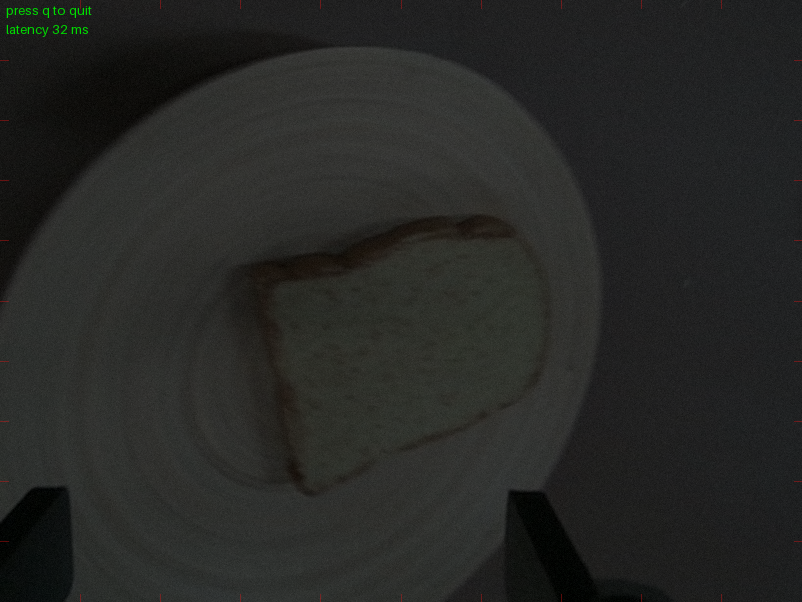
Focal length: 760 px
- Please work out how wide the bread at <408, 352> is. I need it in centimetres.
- The physical width of the bread at <408, 352> comes out to 14.3 centimetres.
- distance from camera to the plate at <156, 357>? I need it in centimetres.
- The plate at <156, 357> lies at roughly 32.9 centimetres from the camera.
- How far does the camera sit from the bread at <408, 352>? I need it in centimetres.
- The distance from the camera to the bread at <408, 352> comes out to 36.7 centimetres.
